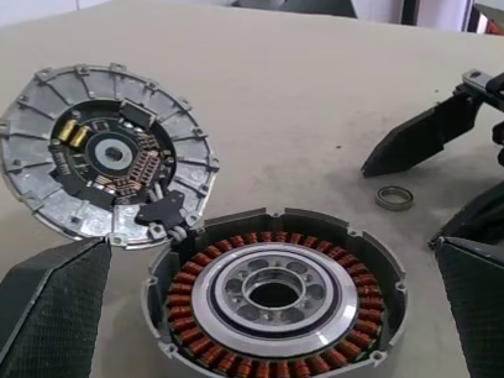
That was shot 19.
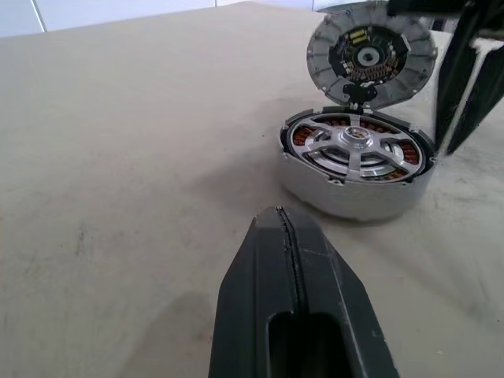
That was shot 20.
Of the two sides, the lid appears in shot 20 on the right.
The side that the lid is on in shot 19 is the left.
